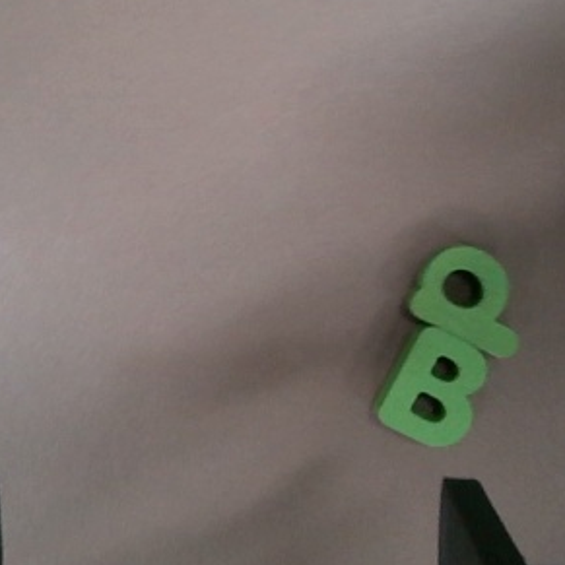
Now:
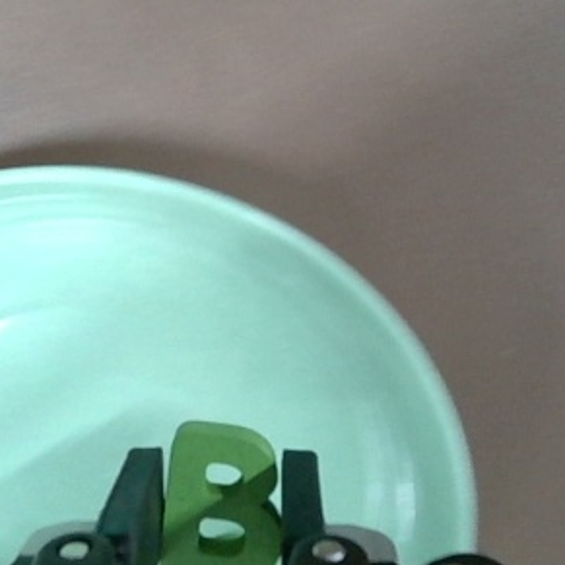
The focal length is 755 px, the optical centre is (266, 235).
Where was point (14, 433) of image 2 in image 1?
out of view
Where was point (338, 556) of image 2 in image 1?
on the gripper
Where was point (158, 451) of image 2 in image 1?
on the gripper
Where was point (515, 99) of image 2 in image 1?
out of view
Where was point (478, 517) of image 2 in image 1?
out of view
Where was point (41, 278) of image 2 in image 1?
out of view
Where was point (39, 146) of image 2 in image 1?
out of view
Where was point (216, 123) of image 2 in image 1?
out of view
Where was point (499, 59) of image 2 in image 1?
out of view
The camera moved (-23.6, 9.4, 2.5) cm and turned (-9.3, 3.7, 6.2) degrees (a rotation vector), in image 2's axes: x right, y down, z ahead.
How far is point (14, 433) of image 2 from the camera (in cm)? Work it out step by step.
Same point in image 1: out of view, so can't triangulate
Depth ≈ 20.4 cm
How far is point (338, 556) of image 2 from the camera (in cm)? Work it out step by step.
Same point in image 1: it moves with the camera, so can't triangulate
Depth ≈ 11.7 cm
